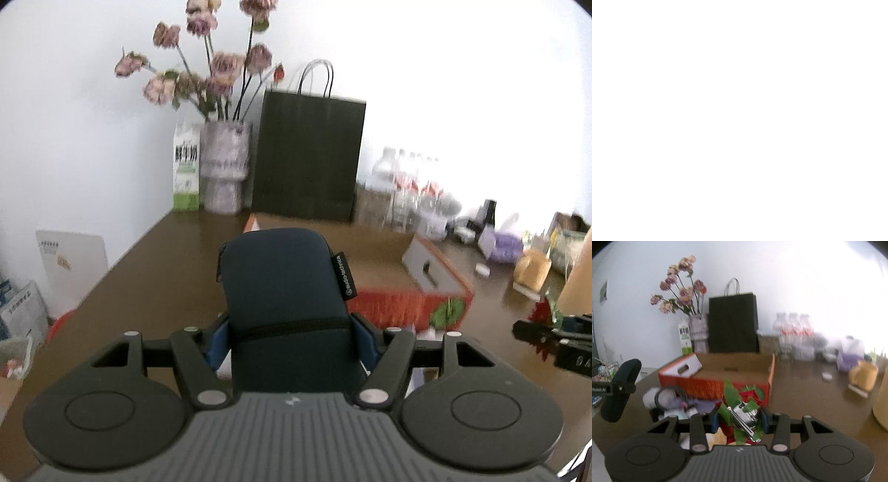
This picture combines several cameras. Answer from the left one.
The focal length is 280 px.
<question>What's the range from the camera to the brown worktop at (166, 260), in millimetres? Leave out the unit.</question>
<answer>467</answer>
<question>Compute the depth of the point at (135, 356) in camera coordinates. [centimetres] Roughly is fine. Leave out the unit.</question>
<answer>7</answer>
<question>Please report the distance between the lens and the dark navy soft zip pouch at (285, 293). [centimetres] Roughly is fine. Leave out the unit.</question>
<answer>13</answer>
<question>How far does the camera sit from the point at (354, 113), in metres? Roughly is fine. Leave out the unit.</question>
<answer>0.60</answer>
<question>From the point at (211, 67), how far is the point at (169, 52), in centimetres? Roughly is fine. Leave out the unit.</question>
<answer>31</answer>
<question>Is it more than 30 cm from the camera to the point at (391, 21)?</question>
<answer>Yes.</answer>
